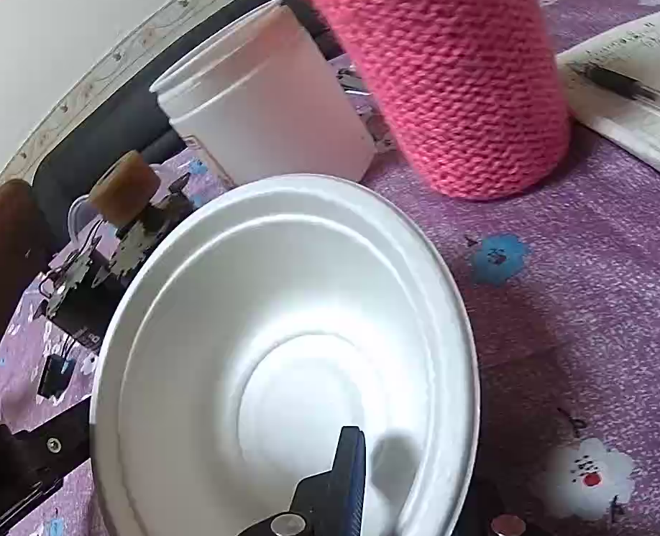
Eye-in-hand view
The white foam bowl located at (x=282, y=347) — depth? 156 mm
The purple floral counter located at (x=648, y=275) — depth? 115 mm
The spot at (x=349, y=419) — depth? 134 mm
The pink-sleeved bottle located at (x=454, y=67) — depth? 133 mm
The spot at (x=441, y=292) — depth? 94 mm
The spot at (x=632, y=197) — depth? 138 mm
